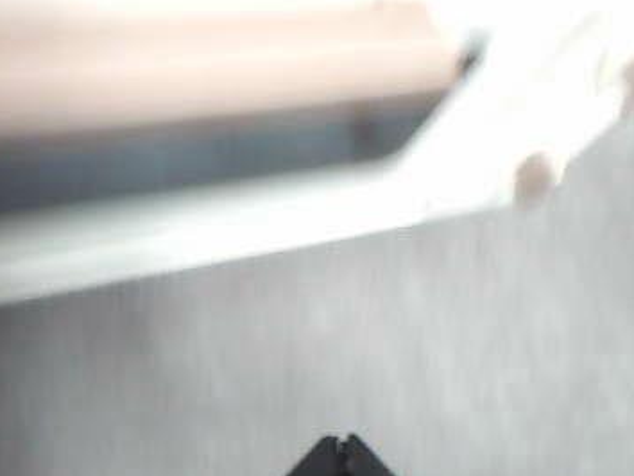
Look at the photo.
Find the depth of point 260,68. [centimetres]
18.8 cm.
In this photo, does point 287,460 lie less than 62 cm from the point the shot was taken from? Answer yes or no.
Yes.
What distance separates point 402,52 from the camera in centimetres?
19.9 cm.
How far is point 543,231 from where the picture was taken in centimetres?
44.4 cm.
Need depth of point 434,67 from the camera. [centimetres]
20.5 cm.
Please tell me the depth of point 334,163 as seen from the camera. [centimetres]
32.1 cm.
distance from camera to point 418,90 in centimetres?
21.2 cm.
